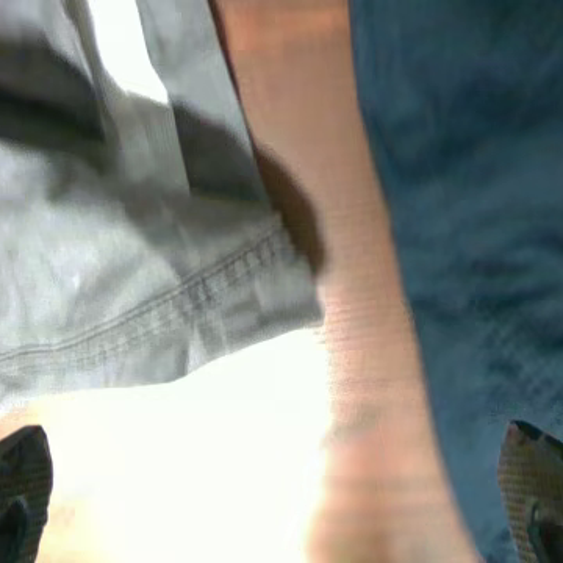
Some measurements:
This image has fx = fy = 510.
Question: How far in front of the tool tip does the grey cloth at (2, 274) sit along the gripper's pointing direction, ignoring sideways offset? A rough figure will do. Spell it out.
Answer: Fourteen centimetres

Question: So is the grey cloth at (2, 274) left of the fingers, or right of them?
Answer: Left

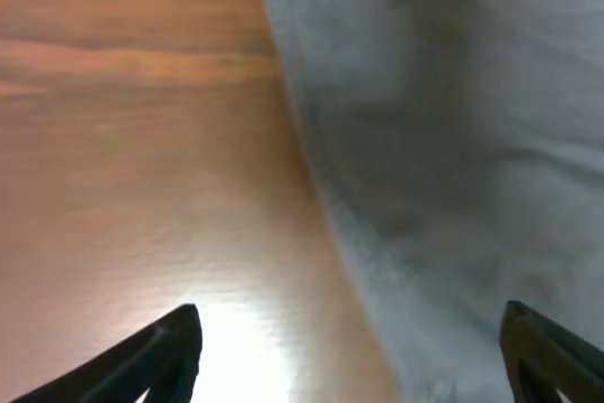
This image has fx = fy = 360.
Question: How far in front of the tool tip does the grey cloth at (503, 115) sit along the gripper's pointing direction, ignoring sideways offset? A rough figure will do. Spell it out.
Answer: Twelve centimetres

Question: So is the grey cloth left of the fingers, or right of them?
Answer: Right

